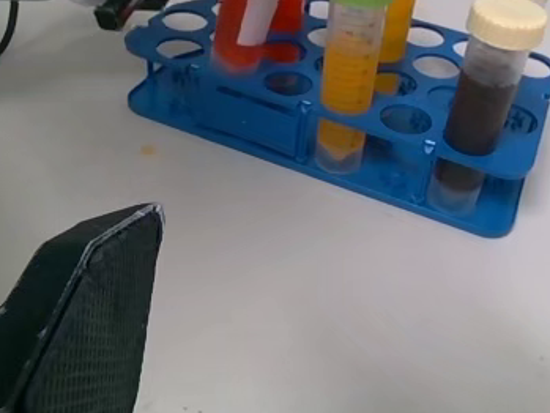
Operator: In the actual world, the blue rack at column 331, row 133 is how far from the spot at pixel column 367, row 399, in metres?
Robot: 0.139m.
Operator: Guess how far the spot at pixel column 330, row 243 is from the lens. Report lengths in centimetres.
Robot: 32.6cm.
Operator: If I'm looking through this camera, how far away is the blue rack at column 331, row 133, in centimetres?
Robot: 33.1cm.
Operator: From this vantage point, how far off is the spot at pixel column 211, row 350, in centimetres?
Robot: 27.7cm.
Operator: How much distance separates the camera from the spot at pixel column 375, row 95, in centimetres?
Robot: 32.9cm.
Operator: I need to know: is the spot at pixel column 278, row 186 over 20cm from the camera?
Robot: Yep.
